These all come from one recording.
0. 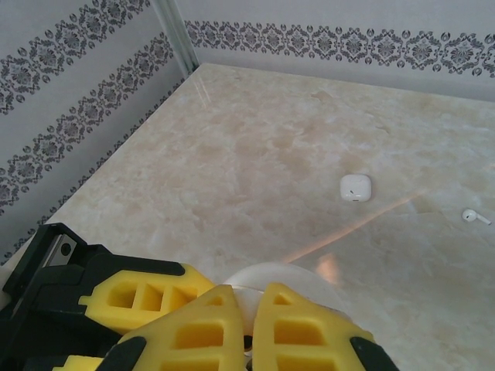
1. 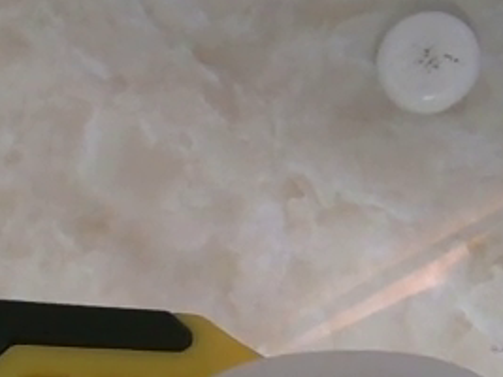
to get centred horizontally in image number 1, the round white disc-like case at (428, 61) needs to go left.
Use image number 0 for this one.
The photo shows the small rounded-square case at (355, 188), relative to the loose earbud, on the left.
